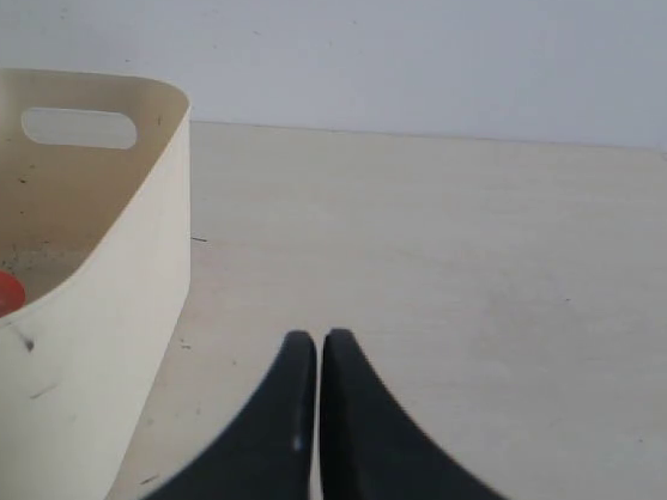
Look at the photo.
Q: Who is nearer to the camera, pixel (134, 468) or pixel (399, 43)?
(1) pixel (399, 43) (2) pixel (134, 468)
A: (2) pixel (134, 468)
Q: Estimate the distance from the camera to pixel (564, 87).
(1) 93.1 centimeters (2) 43.4 centimeters (3) 63.5 centimeters
A: (3) 63.5 centimeters
Q: Quick one: depth of pixel (628, 331)?
(1) 200.6 centimeters (2) 91.4 centimeters (3) 41.6 centimeters (4) 18.9 centimeters
A: (3) 41.6 centimeters
